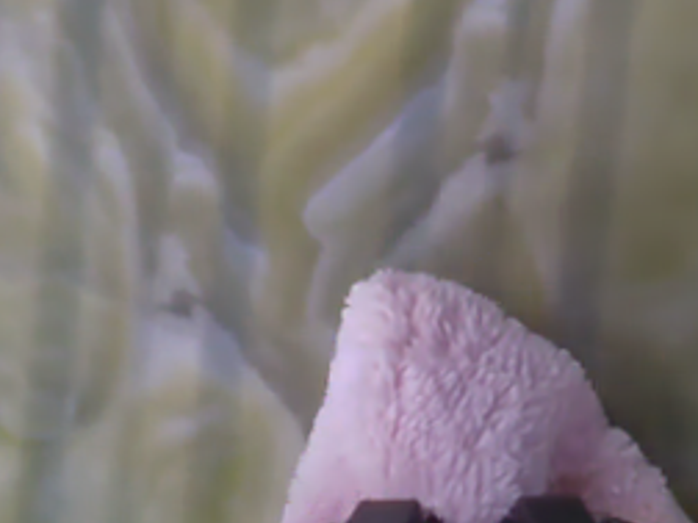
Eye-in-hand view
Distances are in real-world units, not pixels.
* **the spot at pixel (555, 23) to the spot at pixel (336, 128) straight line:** 5 cm
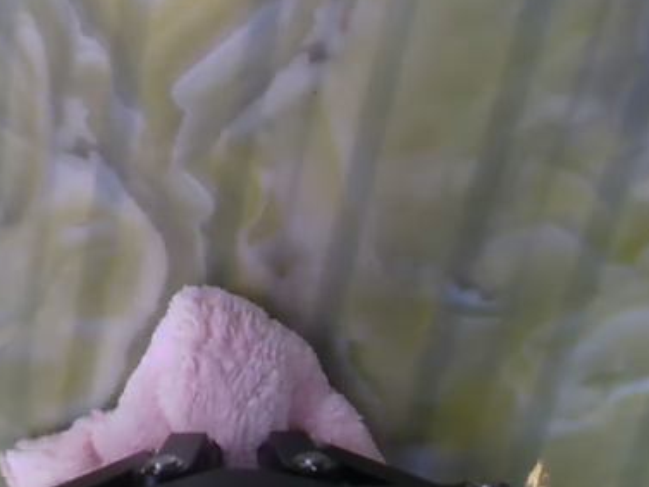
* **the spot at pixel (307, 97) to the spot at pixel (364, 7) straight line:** 3 cm
